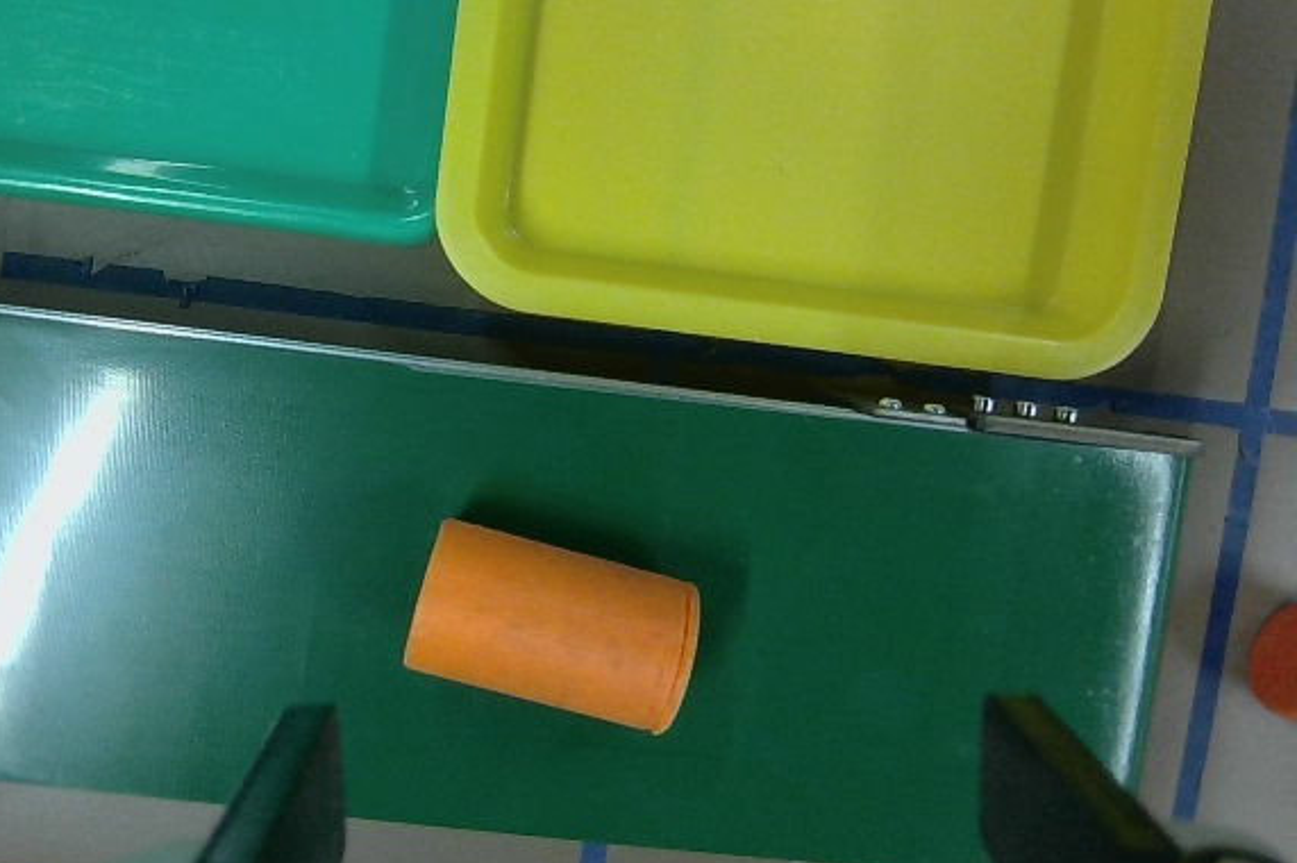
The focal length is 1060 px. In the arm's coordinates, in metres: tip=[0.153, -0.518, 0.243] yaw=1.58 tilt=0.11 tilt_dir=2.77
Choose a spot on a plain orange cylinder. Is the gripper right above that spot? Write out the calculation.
Plain orange cylinder: pixel (532, 621)
Where the gripper would land: (592, 518)
Error right in the picture ≈ -0.019 m
Error up in the picture ≈ -0.026 m
Picture right, in the arm's axes = (cos(yaw), sin(yaw)) = (cos(1.58), sin(1.58)) = (-0.009, 1.000)
Picture up, in the arm's axes = (-sin(yaw), cos(yaw)) = (-1.000, -0.009)
Move = error right × picture right + error up × picture up = -0.019 × (-0.009, 1.000) + (-0.026) × (-1.000, -0.009) = (0.026, -0.019) m
Goal = tip + move = (0.153, -0.518) + (0.026, -0.019) = (0.179, -0.537) m
Length of the move = √(0.026² + (-0.019)²) = 0.032 m
Lined up (within 0.02 m)? 0.032 ≥ 0.02, so no
